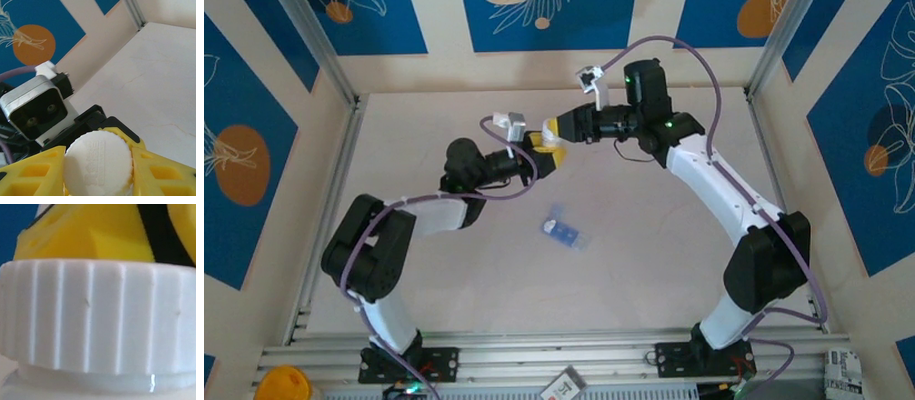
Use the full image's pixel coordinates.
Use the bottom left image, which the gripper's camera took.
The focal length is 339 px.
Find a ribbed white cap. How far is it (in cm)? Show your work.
Pixel: (110, 318)
Edge pixels: (106, 374), (112, 260)
Apparent span = √((112 - 106)² + (374 - 260)²) = 114 px
Real span ≈ 1.7 cm
Distance = focal length × real span / apparent span = 339 × 1.7 / 114 = 5.1 cm
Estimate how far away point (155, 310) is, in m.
0.051
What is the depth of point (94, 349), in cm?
4.9
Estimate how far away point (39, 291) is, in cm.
5.1
